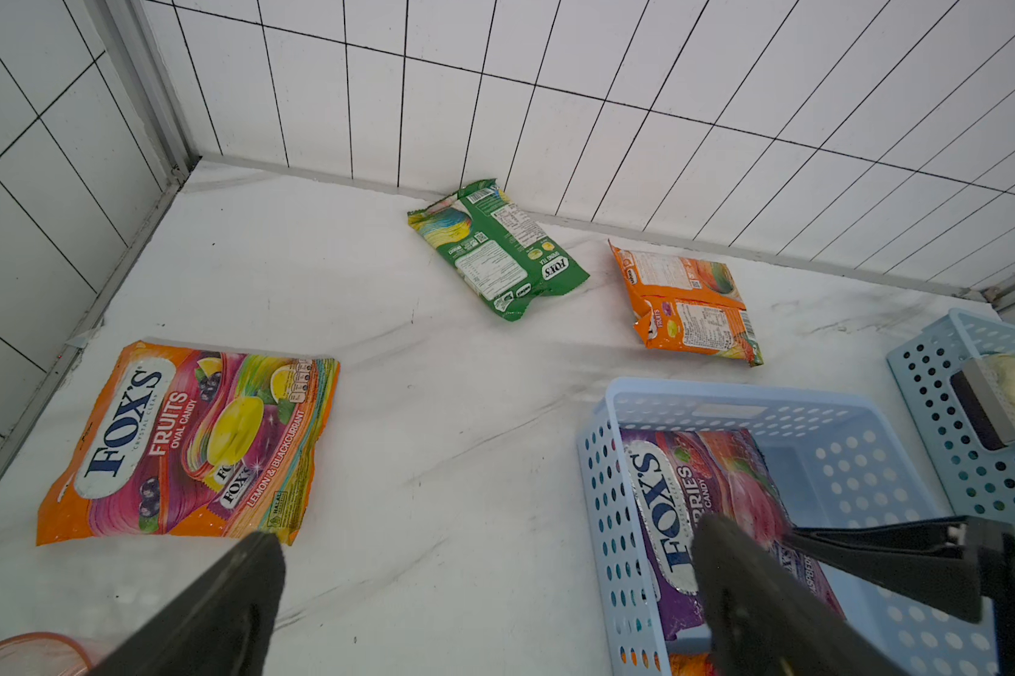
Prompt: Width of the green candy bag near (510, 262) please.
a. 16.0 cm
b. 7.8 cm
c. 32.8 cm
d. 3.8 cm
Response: a

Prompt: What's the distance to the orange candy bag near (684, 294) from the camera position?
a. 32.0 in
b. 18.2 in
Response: b

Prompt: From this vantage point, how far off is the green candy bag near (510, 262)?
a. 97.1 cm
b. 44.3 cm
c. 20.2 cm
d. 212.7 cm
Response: b

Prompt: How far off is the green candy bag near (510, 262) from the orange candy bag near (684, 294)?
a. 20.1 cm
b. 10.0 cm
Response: a

